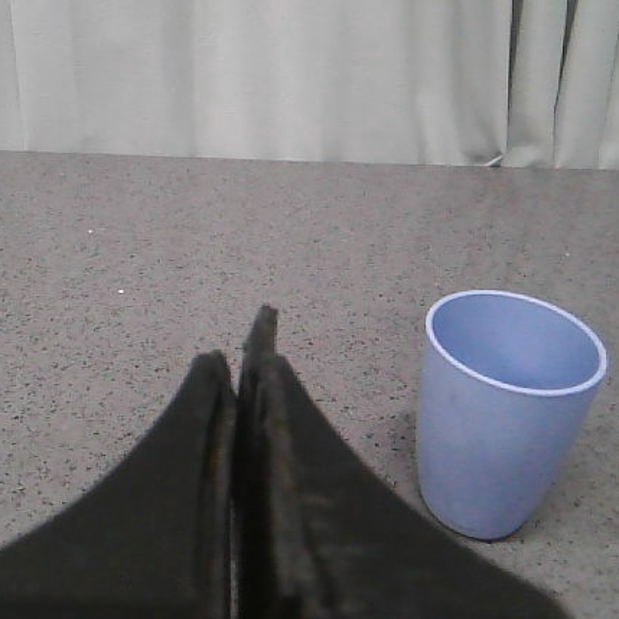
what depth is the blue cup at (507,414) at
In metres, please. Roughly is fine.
0.30 metres from the camera.
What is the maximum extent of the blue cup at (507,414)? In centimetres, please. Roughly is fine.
About 12 centimetres.
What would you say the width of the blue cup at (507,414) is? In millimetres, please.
It's about 72 millimetres across.
